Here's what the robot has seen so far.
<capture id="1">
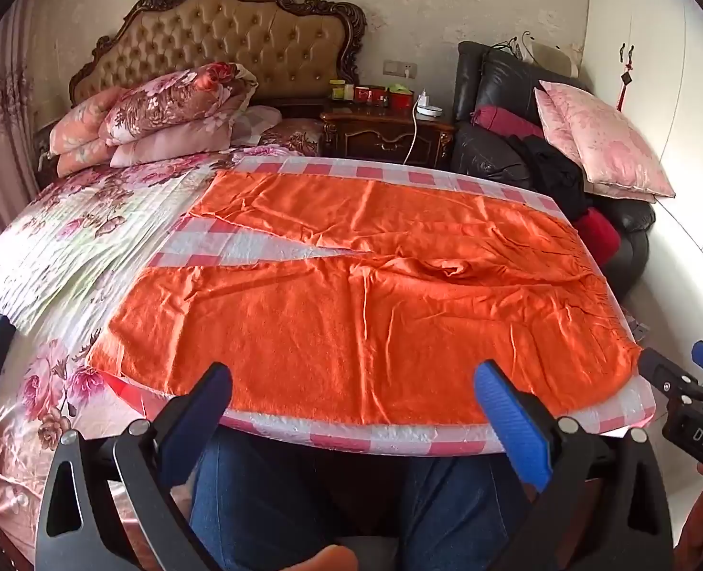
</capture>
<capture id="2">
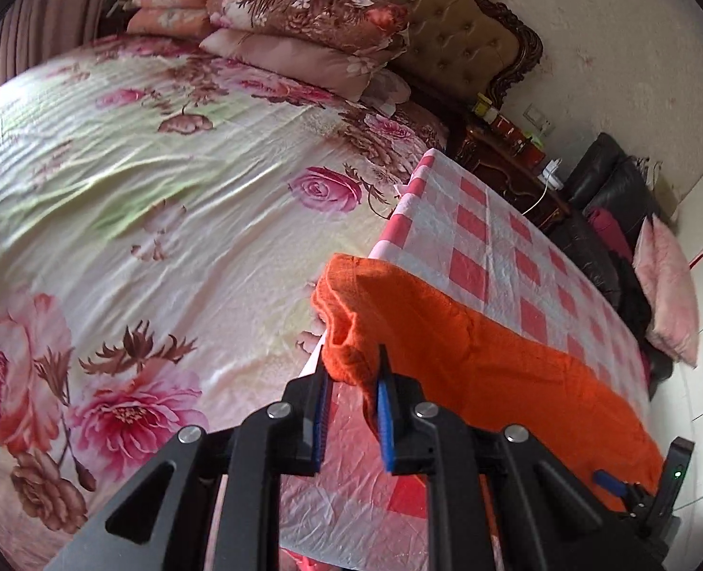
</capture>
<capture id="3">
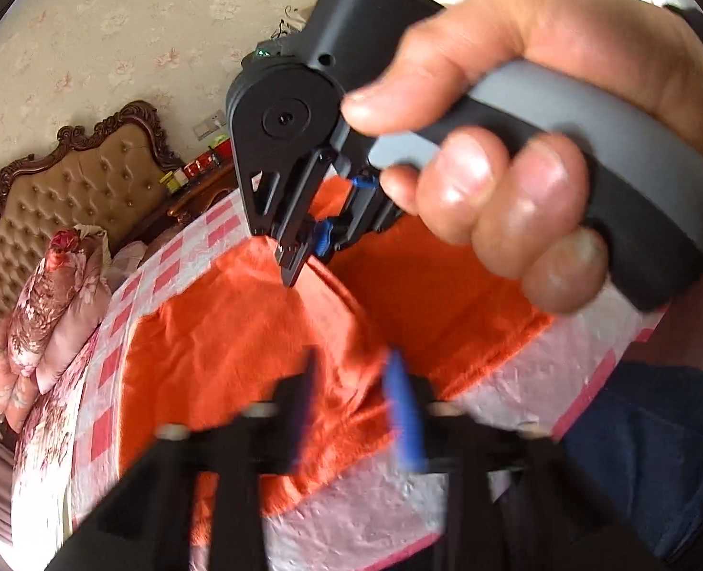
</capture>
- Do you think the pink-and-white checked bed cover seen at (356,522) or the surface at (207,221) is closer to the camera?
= pink-and-white checked bed cover seen at (356,522)
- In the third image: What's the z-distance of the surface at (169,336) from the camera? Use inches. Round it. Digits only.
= 8
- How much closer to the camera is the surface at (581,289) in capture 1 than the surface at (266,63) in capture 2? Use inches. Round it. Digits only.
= 14
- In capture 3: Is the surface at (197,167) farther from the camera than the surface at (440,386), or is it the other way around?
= surface at (197,167)
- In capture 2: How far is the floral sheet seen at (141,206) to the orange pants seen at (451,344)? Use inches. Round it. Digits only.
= 16
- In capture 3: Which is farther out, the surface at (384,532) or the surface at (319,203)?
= surface at (319,203)
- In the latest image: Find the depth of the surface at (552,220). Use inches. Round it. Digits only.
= 2
